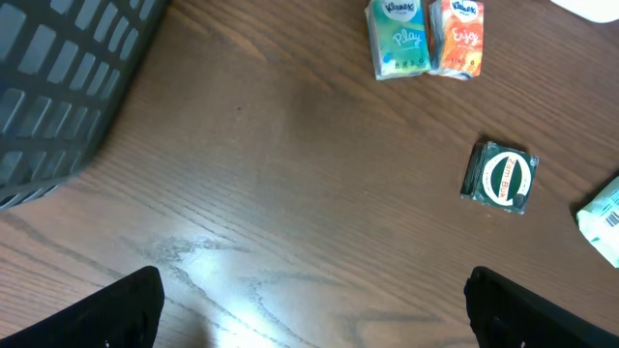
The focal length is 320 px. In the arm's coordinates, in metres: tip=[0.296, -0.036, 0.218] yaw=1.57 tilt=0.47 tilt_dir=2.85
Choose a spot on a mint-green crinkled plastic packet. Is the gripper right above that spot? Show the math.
Mint-green crinkled plastic packet: pixel (398, 39)
Going straight down, the gripper lands at: (278, 204)
Gap right in the image: about 0.111 m
Gap up in the image: about 0.163 m
Image right, in the arm's axes = (cos(yaw), sin(yaw)) = (cos(1.57), sin(1.57)) = (0.001, 1.000)
Image up, in the arm's axes = (-sin(yaw), cos(yaw)) = (-1.000, 0.001)
Move = gap right * image right + gap up * image up = 0.111 * (0.001, 1.000) + 0.163 * (-1.000, 0.001) = (-0.163, 0.111) m
Goal = tip + move = (0.296, -0.036) + (-0.163, 0.111) = (0.133, 0.075) m
Length of the move = sqrt((-0.163)^2 + 0.111^2) = 0.197 m
Lined up (within 0.02 m)? 0.197 >= 0.02, so no
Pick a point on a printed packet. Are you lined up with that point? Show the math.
Printed packet: pixel (456, 14)
Going straight down, the gripper lands at: (278, 204)
Gap right in the image: about 0.168 m
Gap up in the image: about 0.189 m
Image right, in the arm's axes = (cos(yaw), sin(yaw)) = (cos(1.57), sin(1.57)) = (0.001, 1.000)
Image up, in the arm's axes = (-sin(yaw), cos(yaw)) = (-1.000, 0.001)
Move = gap right * image right + gap up * image up = 0.168 * (0.001, 1.000) + 0.189 * (-1.000, 0.001) = (-0.189, 0.168) m
Goal = tip + move = (0.296, -0.036) + (-0.189, 0.168) = (0.107, 0.132) m
Length of the move = sqrt((-0.189)^2 + 0.168^2) = 0.253 m
Lined up (within 0.02 m)? 0.253 >= 0.02, so no
